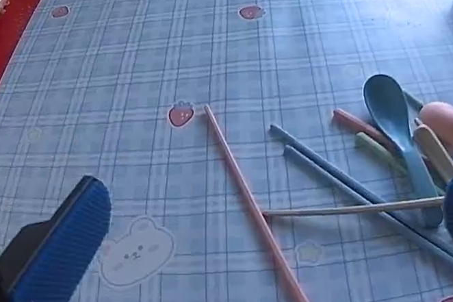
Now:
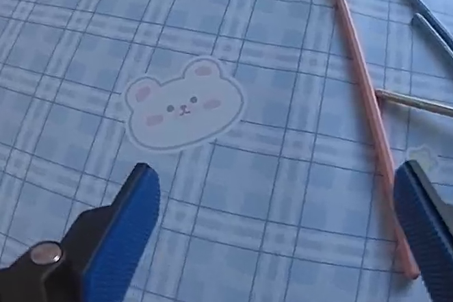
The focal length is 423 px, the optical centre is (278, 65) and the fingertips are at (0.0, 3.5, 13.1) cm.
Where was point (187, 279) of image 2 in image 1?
out of view
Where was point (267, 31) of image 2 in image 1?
[180, 188]
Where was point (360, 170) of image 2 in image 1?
[263, 269]
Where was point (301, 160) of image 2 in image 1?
[220, 272]
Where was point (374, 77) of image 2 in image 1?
[260, 202]
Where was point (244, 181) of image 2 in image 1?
[186, 294]
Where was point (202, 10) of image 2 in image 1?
[133, 183]
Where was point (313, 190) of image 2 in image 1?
[233, 289]
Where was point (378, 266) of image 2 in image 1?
out of view
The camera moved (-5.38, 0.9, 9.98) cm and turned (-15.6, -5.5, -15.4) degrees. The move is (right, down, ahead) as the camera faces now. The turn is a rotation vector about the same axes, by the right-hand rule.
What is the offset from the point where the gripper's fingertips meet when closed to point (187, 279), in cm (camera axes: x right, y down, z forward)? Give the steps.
In image 1: out of view, so can't triangulate
Estimated depth ≈ 18.5 cm
Right of the camera ≈ -4.5 cm
Down from the camera ≈ 10.5 cm
From the fingertips = (right, down, depth) − fingertips = (-4.5, 10.5, 18.5) − (0.0, 3.5, 13.1) = (-4.5, 7.0, 5.4) cm
Would closing now pinch that exact spot? no
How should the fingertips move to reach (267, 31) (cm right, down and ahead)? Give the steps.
In image 1: (180, 188)
Lens distortion: too large to triangulate
Estimated depth ≈ 25.7 cm
Right of the camera = (x − centre x) × depth ÷ focal length = (267 − 278) × 25.7 ÷ 423 = -0.7 cm
Down from the camera = (y − centre y) × depth ÷ focal length = (31 − 65) × 25.7 ÷ 423 = -2.1 cm
From the fingertips = (right, down, depth) − fingertips = (-0.7, -2.1, 25.7) − (0.0, 3.5, 13.1) = (-0.7, -5.6, 12.6) cm
Would closing now pinch that exact spot? no
